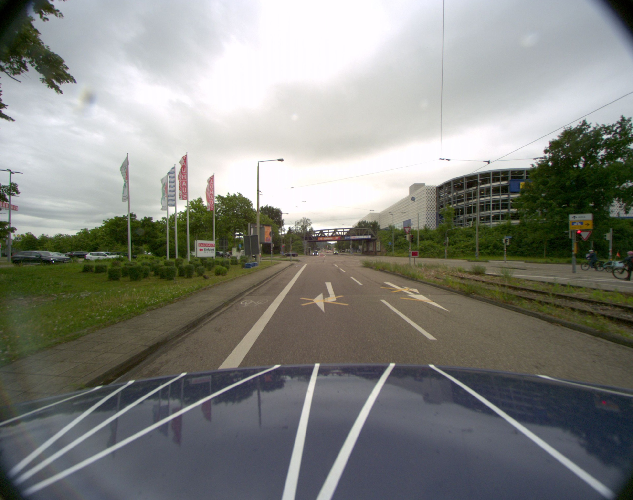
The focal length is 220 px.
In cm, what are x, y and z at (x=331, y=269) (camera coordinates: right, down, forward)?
(112, 140, 1862)

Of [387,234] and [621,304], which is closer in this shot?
[621,304]

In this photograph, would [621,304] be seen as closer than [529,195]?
Yes

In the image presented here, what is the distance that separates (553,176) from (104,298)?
6415cm

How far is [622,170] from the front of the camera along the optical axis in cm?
2933

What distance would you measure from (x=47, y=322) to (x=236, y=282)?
616cm

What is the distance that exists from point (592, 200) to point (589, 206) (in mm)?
1222

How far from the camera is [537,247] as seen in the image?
4027 cm

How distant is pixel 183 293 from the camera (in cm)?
745

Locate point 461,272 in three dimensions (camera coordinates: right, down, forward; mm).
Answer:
(9368, 1304, 14524)

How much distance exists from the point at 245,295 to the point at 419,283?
7.88 meters

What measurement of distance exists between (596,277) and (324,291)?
1842cm

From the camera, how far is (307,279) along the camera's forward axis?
12455 millimetres

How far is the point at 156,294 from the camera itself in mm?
7592

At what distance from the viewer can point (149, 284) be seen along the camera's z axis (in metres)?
10.8

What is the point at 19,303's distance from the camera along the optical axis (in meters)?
6.88

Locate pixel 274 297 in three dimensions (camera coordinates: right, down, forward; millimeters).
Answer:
(-1558, 1618, 8019)

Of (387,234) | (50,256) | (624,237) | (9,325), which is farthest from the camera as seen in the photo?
(387,234)

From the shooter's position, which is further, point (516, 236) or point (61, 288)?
point (516, 236)

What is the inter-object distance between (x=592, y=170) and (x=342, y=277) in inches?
1851

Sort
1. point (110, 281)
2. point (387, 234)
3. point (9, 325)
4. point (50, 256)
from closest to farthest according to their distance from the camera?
point (9, 325)
point (110, 281)
point (50, 256)
point (387, 234)

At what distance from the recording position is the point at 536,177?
39.0 metres

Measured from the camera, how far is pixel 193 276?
12629mm
